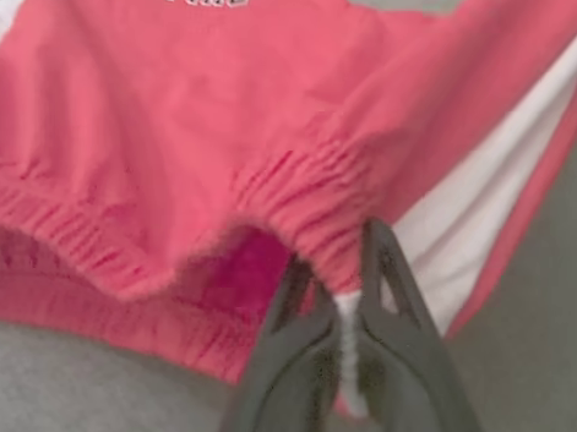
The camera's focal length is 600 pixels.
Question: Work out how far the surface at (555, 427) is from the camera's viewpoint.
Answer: Approximately 199 mm.

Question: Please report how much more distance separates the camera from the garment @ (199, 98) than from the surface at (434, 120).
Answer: That's about 113 mm.

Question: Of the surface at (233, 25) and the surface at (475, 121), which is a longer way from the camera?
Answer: I'd go with the surface at (233, 25).

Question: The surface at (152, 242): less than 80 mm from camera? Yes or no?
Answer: No.

